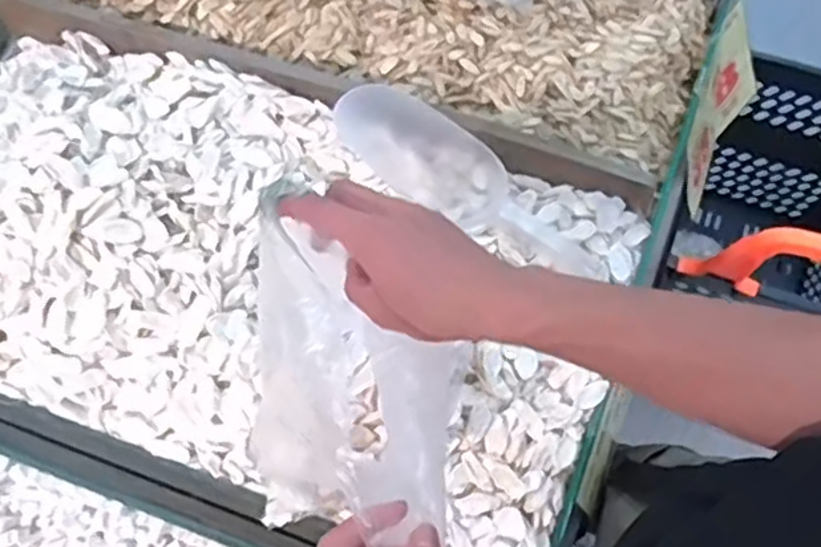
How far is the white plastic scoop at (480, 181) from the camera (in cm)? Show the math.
Edge pixels: (337, 99), (602, 276)
Real size ~ 30.9 cm
Apparent size = sqrt((602 - 337)**2 + (276 - 99)**2) = 319 px
Focal length ~ 770 px
Depth = focal length * real size / apparent size = 770 * 30.9 / 319 = 74.6 cm
